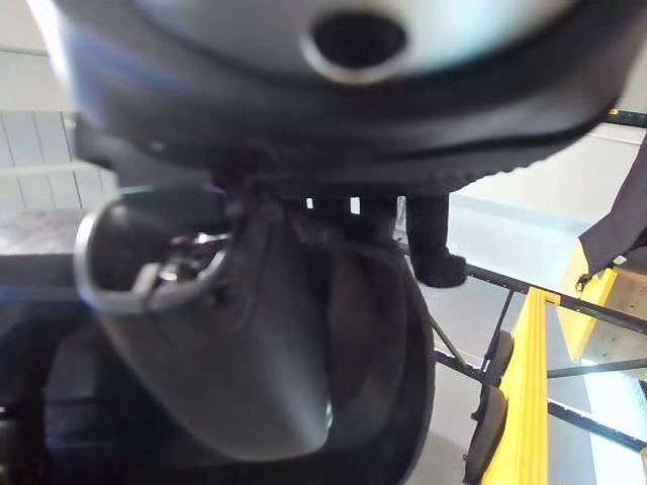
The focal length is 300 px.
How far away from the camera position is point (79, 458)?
0.202ft

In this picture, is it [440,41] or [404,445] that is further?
[404,445]

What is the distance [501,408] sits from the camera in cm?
59.5

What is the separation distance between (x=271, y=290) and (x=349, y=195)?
22mm

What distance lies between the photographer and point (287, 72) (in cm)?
4.0

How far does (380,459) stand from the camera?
76 mm

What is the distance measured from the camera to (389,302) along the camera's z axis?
7.5cm

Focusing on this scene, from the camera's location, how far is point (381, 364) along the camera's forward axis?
0.238 ft

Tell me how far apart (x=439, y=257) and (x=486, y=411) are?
65.0 cm

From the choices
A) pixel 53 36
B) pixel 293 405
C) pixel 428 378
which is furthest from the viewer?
pixel 428 378

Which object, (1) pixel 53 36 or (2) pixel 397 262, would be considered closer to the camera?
(1) pixel 53 36

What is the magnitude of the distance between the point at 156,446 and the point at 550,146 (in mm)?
94

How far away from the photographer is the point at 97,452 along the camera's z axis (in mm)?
61

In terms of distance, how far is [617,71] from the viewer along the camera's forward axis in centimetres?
4.3

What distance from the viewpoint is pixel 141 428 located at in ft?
0.198

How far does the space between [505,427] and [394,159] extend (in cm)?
68.6

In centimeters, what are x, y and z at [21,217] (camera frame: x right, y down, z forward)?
(-5.4, -0.5, 5.2)

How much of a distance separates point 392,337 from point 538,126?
5.2 centimetres

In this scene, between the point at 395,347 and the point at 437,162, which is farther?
the point at 395,347

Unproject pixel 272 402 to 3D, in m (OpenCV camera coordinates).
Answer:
(-0.011, 0.028, 0.056)

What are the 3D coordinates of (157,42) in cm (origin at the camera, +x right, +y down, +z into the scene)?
(-2.1, -2.5, 3.7)

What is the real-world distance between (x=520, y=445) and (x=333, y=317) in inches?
24.36

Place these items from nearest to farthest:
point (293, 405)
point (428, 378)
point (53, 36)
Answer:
point (53, 36)
point (293, 405)
point (428, 378)
